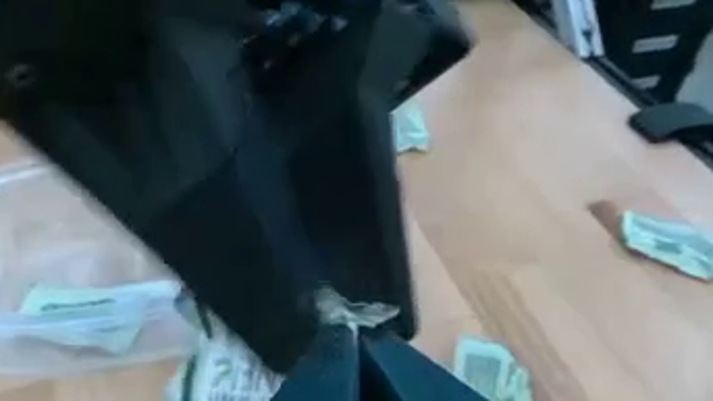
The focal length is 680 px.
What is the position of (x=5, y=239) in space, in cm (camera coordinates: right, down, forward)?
(-16.4, 1.8, 29.7)

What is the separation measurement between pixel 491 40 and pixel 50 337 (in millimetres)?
369

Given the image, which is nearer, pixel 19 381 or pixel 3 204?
pixel 19 381

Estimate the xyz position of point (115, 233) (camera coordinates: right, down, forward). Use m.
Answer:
(-0.119, 0.016, 0.321)

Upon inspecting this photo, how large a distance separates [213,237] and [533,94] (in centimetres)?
37.9

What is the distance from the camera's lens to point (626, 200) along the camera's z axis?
0.379 meters

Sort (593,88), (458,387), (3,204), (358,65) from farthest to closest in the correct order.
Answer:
(593,88) → (3,204) → (358,65) → (458,387)

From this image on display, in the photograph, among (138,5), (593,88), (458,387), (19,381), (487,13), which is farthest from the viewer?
(487,13)

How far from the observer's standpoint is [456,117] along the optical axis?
16.86 inches

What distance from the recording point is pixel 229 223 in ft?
0.357

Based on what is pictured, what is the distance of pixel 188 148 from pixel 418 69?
0.381 ft

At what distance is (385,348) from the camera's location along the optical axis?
0.314 feet

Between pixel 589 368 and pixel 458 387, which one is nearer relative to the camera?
pixel 458 387

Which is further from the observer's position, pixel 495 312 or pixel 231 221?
pixel 495 312

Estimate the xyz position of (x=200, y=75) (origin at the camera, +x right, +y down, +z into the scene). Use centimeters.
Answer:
(-2.5, -2.0, 10.8)

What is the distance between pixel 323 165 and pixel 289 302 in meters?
0.049

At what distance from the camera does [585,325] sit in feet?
1.015

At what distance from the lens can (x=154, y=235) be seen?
11.5 centimetres

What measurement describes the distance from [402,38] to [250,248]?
0.078m

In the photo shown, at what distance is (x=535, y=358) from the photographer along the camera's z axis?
29.3cm

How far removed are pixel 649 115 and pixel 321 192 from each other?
0.337m

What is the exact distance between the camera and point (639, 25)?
62.7 cm

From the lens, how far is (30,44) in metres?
0.110
